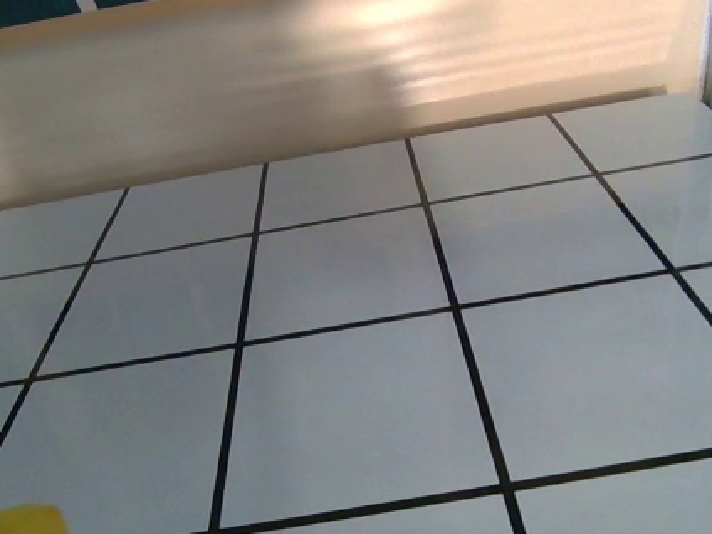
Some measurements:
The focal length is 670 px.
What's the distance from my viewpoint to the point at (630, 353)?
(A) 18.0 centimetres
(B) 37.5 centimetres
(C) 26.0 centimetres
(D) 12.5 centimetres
(C)
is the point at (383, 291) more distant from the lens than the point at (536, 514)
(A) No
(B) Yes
(B)
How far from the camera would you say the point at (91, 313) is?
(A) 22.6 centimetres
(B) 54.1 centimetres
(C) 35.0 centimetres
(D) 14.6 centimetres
(C)
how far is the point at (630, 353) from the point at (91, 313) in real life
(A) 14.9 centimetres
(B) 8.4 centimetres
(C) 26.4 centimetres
(C)
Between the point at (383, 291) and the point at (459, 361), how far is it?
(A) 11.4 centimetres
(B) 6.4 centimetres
(B)
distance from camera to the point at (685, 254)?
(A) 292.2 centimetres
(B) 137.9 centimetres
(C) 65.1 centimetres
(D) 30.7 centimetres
(D)
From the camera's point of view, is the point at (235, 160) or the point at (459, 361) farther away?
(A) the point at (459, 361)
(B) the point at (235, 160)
(B)
